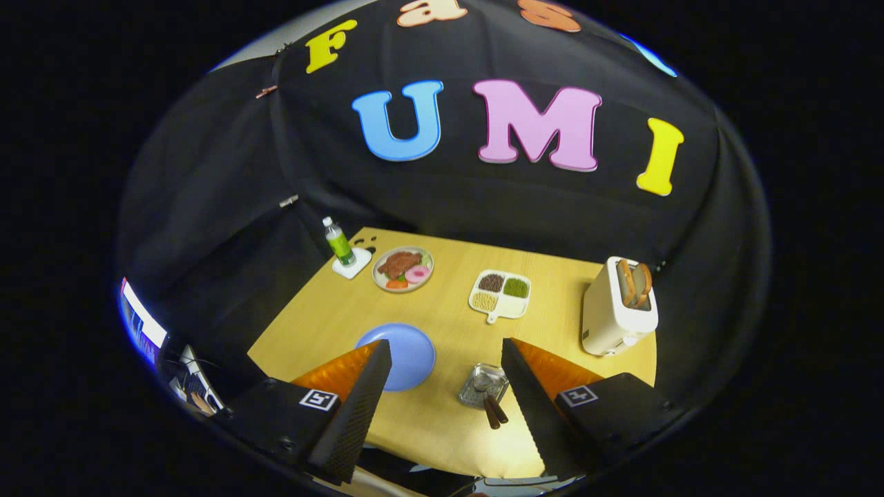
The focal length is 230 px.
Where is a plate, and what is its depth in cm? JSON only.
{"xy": [378, 277], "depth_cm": 69.4}
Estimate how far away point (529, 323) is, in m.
0.52
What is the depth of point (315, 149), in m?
0.72
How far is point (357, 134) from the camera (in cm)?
63.6
